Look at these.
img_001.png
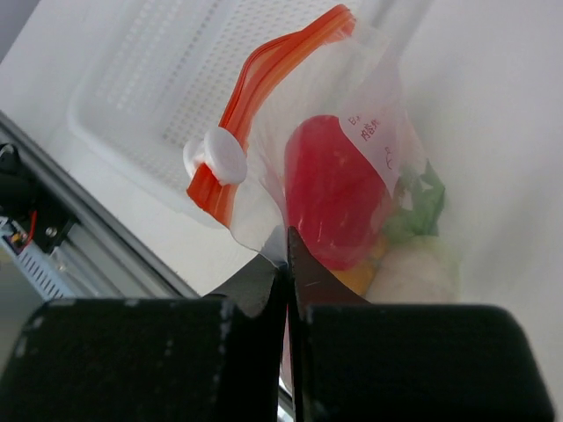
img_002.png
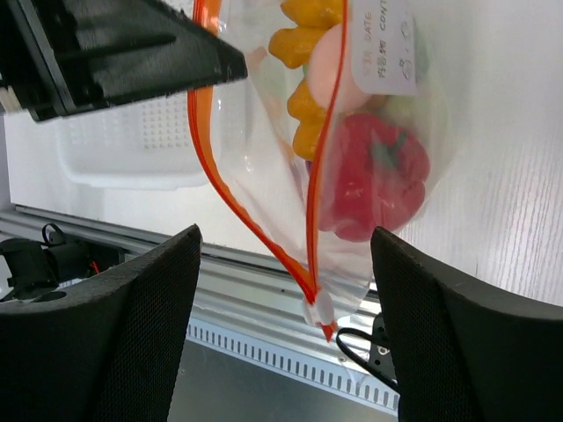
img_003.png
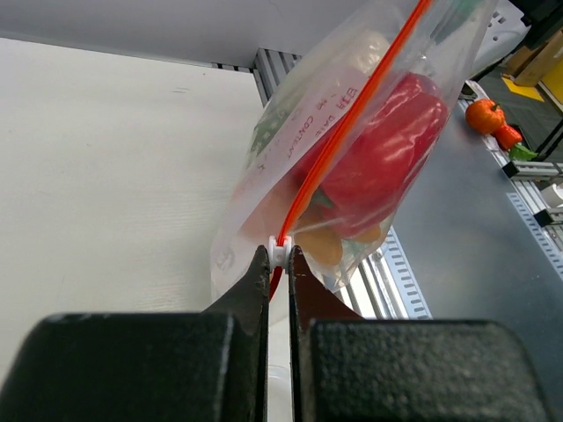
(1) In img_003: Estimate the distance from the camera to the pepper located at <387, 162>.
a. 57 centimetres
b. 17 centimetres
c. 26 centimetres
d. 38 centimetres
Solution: b.
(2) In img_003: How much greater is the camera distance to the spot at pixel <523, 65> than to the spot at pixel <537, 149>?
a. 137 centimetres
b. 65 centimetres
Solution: b.
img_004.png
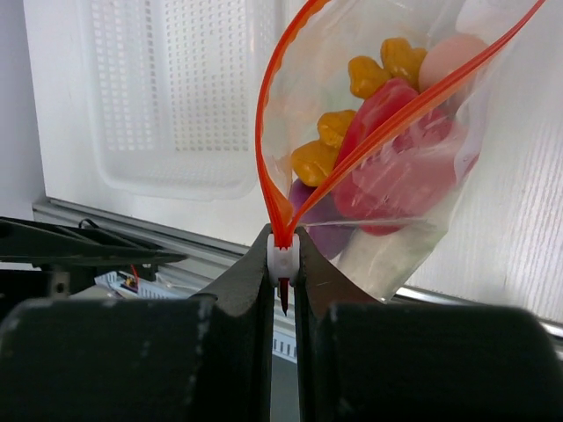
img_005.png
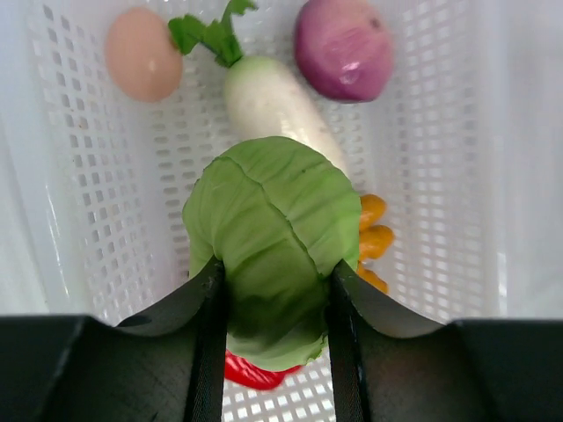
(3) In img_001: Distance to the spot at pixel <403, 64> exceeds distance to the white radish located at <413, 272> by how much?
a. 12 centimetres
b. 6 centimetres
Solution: b.
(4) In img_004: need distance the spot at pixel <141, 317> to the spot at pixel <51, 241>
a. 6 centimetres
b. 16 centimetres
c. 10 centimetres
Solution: b.
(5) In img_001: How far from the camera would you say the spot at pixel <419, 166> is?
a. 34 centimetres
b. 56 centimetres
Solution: a.
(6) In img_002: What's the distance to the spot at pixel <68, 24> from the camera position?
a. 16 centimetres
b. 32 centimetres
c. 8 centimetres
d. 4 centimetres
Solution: a.
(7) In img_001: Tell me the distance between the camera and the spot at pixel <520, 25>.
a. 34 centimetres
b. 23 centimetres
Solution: a.
